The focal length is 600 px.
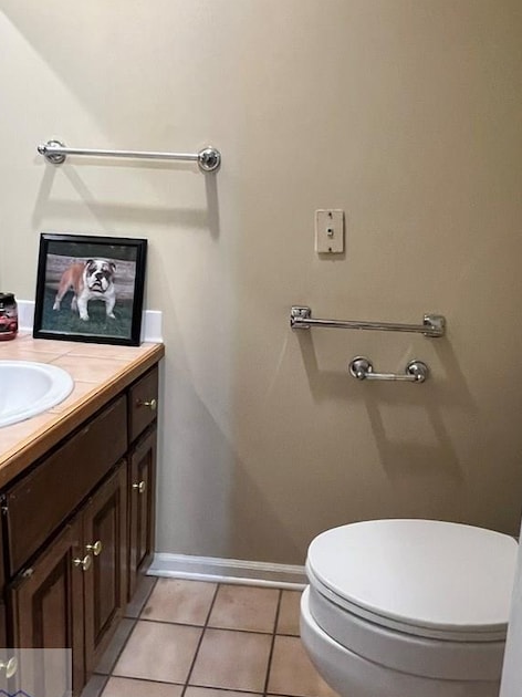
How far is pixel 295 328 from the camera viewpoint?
1.78 meters

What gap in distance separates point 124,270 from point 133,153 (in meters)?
0.34

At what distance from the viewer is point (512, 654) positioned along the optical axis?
0.63 m

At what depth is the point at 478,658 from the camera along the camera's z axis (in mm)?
1084

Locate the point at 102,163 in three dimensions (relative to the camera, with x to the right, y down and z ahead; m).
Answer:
(-0.47, -0.55, 1.76)

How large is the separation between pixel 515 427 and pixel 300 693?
0.94 meters

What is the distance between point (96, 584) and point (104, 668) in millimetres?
324

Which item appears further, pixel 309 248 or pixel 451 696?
pixel 309 248

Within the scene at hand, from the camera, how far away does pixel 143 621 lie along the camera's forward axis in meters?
1.84

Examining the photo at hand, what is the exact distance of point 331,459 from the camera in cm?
187

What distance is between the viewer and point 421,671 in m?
1.10

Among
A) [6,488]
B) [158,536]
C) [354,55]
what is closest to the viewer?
[6,488]

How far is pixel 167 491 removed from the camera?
1.98 meters

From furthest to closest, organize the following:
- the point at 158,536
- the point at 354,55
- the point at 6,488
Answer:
1. the point at 158,536
2. the point at 354,55
3. the point at 6,488

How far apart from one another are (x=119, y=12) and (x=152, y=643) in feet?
5.85

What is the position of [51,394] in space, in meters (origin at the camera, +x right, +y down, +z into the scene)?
(-0.46, 0.10, 1.35)

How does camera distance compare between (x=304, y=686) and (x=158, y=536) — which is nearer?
(x=304, y=686)

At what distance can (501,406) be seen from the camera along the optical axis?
1.75 m

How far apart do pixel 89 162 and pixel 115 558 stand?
3.65 ft

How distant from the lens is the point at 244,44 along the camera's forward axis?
5.37 ft

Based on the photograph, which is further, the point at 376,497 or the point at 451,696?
the point at 376,497

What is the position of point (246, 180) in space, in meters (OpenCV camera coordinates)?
(-0.04, -0.49, 1.72)

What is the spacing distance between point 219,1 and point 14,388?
3.86 feet
